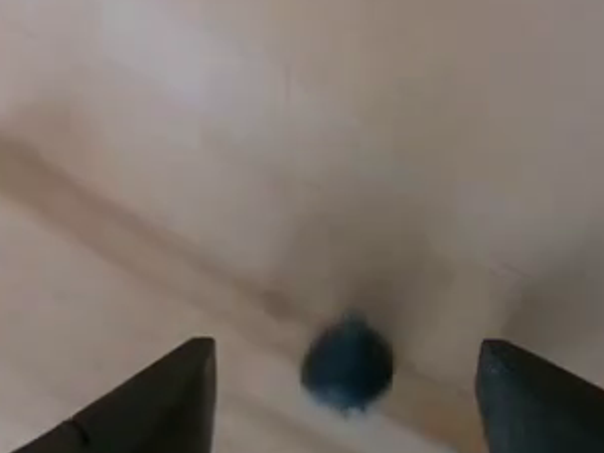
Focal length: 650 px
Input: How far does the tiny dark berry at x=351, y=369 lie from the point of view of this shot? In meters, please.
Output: around 0.11 meters
